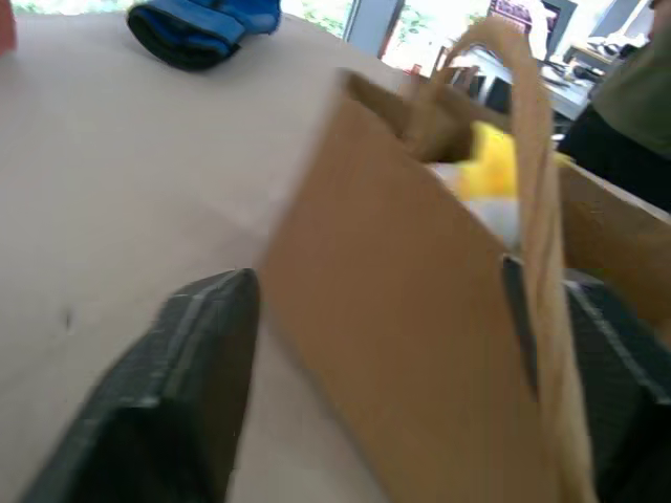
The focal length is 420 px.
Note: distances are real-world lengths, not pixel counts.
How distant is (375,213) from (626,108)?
3.442 feet

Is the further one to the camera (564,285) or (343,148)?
(343,148)

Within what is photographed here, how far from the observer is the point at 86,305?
0.713 ft

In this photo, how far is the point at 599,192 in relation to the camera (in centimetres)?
24.6

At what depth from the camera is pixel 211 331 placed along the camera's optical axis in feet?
0.221

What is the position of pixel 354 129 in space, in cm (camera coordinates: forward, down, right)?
(17.5, -5.1, 0.9)

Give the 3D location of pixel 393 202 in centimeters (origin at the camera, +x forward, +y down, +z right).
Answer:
(15.9, -1.8, 2.3)

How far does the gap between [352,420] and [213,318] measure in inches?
5.82

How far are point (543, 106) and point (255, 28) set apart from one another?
2.016 feet

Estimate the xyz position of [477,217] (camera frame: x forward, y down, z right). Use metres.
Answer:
(0.129, -0.010, 0.045)

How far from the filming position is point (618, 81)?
3.101ft

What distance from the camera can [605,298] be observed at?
0.072 meters

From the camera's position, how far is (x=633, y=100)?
928 mm

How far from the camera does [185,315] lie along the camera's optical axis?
69 millimetres

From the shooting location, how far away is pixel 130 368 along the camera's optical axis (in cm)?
6.0

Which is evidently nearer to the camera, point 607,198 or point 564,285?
point 564,285

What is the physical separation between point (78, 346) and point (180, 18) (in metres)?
0.424

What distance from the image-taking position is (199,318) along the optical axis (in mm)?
69

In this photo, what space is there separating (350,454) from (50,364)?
0.146m

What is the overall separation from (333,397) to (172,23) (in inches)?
18.90
